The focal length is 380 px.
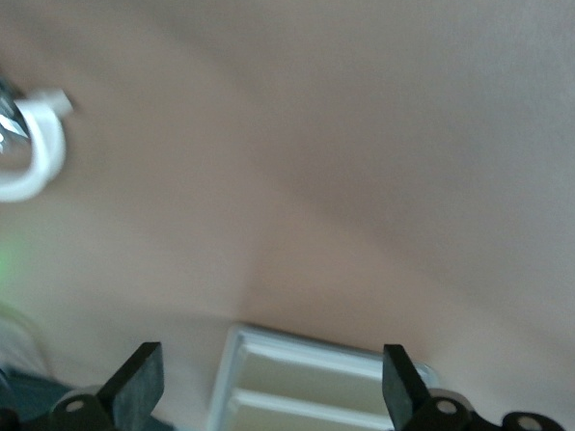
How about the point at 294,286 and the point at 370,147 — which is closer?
the point at 370,147

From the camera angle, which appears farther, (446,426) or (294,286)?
(294,286)

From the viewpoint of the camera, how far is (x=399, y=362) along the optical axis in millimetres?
130

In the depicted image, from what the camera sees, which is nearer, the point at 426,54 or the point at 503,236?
the point at 426,54

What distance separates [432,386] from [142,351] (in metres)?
0.478

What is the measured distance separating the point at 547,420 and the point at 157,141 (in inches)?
12.17

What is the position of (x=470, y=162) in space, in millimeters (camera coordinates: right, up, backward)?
(148, 43, -299)

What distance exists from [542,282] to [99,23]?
46.2cm

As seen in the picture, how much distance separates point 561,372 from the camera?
493 millimetres

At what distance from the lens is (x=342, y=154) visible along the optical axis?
309 millimetres

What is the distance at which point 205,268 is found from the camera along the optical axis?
426mm

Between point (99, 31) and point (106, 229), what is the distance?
0.679 feet

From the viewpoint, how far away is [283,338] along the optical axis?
497mm

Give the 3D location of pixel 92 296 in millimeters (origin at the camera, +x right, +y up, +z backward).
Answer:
(-254, -106, -488)

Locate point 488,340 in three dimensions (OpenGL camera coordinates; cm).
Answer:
(25.5, -15.9, -46.2)

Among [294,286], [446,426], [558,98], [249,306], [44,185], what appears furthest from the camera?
[249,306]

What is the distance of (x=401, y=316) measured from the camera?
448 millimetres

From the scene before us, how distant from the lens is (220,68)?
0.273 metres

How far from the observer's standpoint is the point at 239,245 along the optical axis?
0.394m

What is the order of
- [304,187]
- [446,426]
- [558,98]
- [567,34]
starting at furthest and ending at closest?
1. [304,187]
2. [558,98]
3. [567,34]
4. [446,426]

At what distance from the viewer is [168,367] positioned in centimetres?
60.0

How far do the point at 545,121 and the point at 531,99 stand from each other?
0.023 meters

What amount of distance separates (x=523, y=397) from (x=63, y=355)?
0.730m
